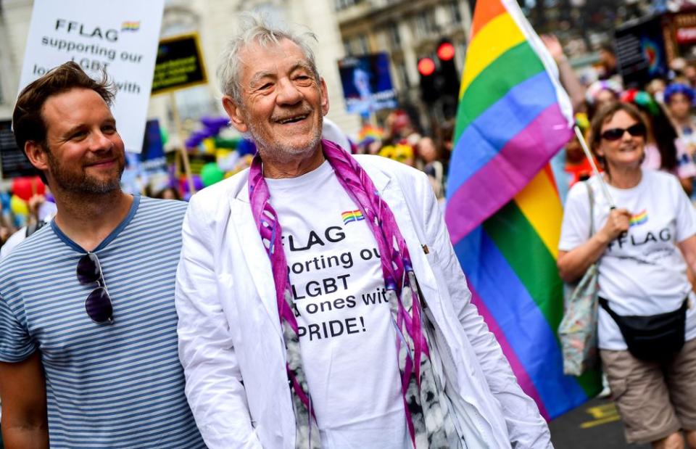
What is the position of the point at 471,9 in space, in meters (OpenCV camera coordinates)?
(1.23, -2.14, 8.72)

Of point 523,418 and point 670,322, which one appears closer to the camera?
point 523,418

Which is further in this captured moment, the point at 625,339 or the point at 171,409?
the point at 625,339

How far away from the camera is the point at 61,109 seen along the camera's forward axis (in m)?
2.68

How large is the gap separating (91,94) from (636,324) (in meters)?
2.47

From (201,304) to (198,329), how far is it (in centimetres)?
7

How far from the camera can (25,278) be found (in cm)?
264

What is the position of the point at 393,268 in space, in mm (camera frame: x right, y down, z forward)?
(124, 119, 2395)

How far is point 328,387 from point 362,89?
1528 cm

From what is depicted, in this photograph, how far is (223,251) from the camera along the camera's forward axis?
242cm

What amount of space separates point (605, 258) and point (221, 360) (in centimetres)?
218

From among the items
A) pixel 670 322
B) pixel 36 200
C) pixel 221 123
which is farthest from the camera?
pixel 221 123

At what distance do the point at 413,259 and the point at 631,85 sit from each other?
8700mm

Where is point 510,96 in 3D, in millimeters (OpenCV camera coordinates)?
(779, -614, 4195)

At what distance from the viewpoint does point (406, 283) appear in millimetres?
2396

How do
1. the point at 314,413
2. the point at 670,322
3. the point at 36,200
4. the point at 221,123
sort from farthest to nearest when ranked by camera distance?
1. the point at 221,123
2. the point at 36,200
3. the point at 670,322
4. the point at 314,413

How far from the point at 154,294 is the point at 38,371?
44cm

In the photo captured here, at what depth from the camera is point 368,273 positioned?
240 centimetres

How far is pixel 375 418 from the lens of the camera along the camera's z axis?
233cm

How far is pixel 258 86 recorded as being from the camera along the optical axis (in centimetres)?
244

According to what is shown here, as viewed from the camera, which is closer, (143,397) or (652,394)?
(143,397)

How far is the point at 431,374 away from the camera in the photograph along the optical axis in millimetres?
2369

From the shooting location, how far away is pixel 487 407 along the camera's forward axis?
2395 mm
